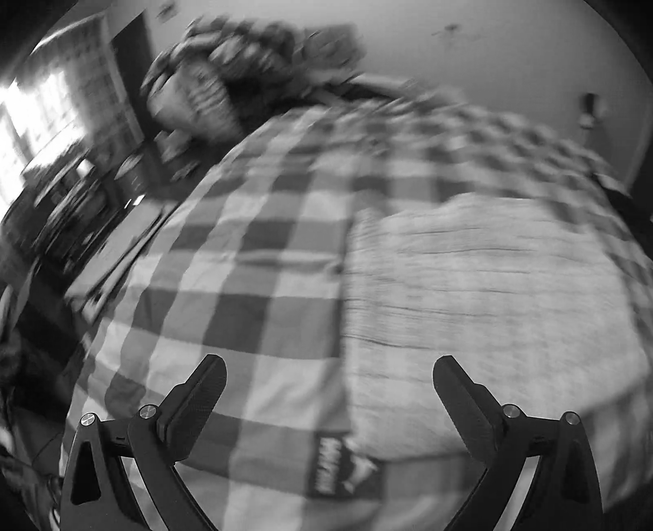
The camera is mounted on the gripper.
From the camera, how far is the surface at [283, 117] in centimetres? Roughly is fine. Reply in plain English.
About 70 cm from the camera.

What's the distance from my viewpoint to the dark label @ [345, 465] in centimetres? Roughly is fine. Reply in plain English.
Its depth is about 19 cm.

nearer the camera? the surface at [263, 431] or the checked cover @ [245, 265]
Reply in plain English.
The surface at [263, 431] is closer to the camera.

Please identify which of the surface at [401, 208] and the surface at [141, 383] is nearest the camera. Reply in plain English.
Going with the surface at [141, 383].

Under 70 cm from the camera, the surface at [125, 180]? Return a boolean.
False

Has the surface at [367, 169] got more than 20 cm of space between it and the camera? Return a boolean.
True

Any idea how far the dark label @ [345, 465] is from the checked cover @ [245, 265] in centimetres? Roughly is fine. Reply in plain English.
Estimated: 28 cm.

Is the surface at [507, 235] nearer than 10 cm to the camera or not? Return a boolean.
False

